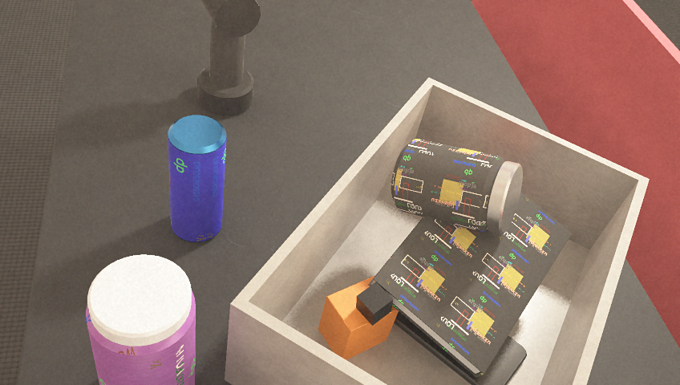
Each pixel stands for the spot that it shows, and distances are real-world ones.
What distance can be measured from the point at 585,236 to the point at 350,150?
29.7 centimetres

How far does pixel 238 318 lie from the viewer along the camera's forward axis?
497mm

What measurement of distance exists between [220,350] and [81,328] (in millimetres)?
126

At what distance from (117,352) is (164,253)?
0.225m

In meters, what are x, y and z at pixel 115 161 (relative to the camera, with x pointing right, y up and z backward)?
(-0.255, 0.035, -0.735)

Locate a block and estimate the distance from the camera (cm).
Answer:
[374, 303], 55.8 cm

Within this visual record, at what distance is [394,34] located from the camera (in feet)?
3.354

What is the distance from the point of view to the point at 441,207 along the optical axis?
1.950 ft

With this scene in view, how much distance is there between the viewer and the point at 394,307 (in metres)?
0.588

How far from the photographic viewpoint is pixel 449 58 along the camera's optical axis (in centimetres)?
99.9

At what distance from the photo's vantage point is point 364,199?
2.282 ft

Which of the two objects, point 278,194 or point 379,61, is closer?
point 278,194

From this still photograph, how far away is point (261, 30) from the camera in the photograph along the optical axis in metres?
0.968

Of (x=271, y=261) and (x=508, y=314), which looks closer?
(x=271, y=261)

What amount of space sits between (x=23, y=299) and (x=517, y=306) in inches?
47.01

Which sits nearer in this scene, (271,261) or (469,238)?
(271,261)

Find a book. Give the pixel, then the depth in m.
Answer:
[471,280], 0.596 m

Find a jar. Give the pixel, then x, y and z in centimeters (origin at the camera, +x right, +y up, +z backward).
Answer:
(142, 323), at (-13.3, -8.8, -43.7)

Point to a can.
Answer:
(196, 176)

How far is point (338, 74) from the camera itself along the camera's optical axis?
92.2cm

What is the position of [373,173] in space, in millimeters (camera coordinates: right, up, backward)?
(35, 20, -675)
